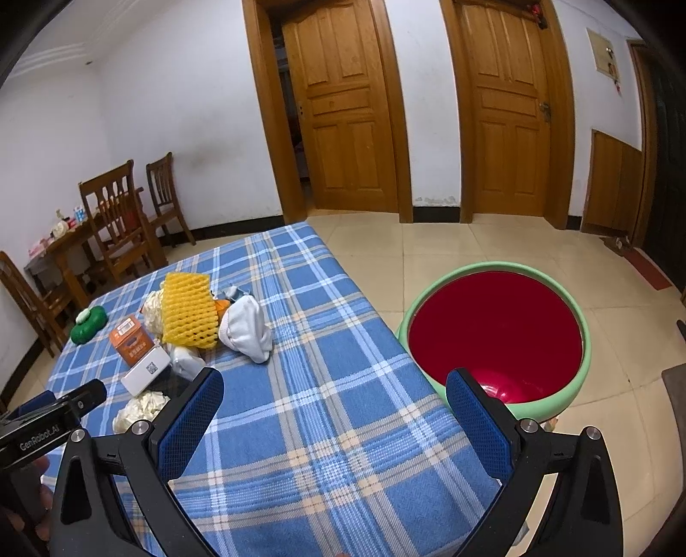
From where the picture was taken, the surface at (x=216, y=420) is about 7.3 in away.
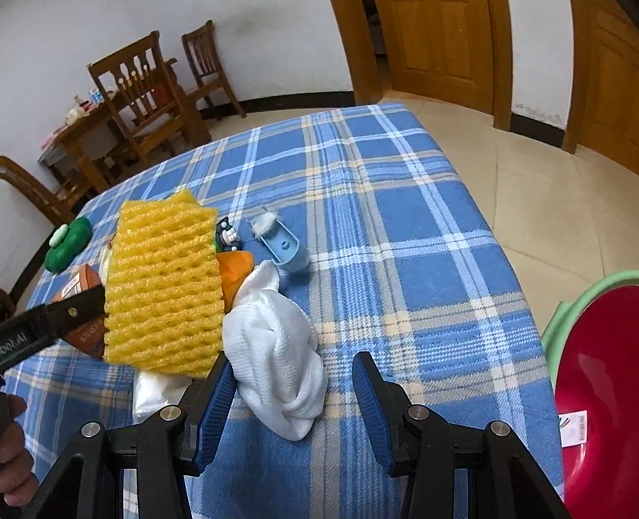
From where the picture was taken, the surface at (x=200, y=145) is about 59.7 in away.
